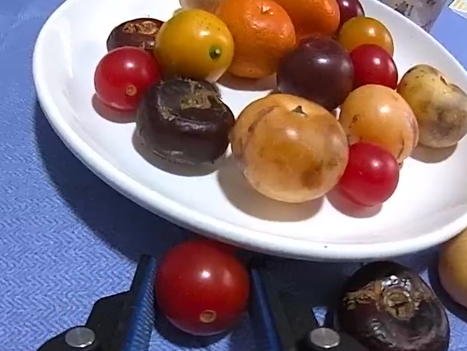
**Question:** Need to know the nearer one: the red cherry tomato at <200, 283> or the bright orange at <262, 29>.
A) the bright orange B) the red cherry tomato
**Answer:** B

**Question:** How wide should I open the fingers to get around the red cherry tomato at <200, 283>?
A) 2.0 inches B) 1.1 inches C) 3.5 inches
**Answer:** B

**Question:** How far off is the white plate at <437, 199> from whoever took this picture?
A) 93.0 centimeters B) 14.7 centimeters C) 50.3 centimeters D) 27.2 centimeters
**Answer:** B

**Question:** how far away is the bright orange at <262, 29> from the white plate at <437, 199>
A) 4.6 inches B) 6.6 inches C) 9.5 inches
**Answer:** A

